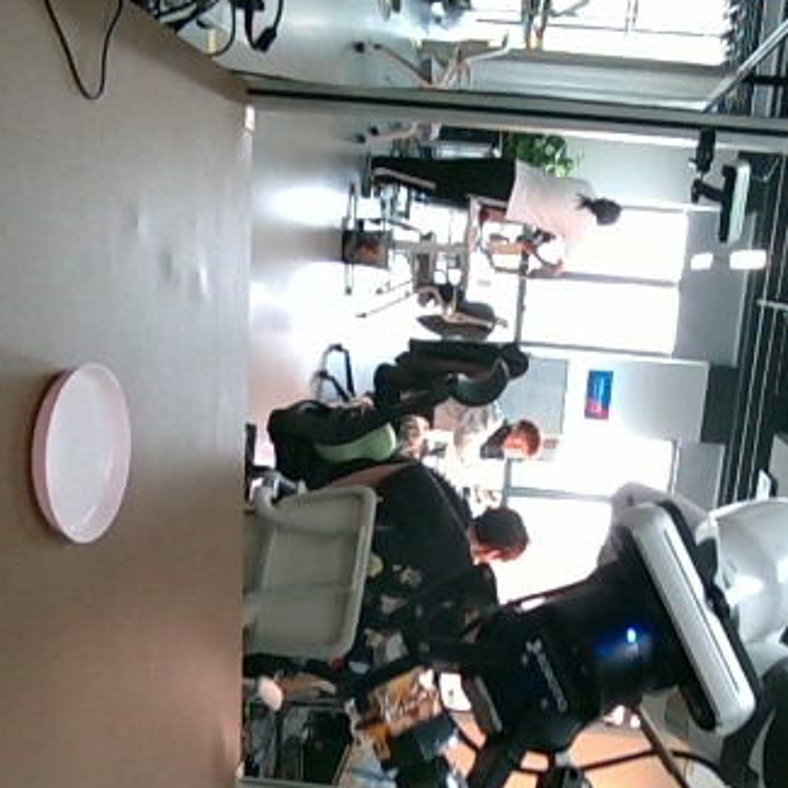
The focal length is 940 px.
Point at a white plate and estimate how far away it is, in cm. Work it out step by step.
Location: (83, 440)
Edges: (81, 367), (81, 541)
Size in the image = 541 - 367 = 174 px
Physical size ≈ 18.3 cm
Depth = focal length × physical size / size in the image = 940 × 18.3 / 174 = 98.9 cm
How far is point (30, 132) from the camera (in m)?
0.846
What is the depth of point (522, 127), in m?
1.369
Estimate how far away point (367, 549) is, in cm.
219.6
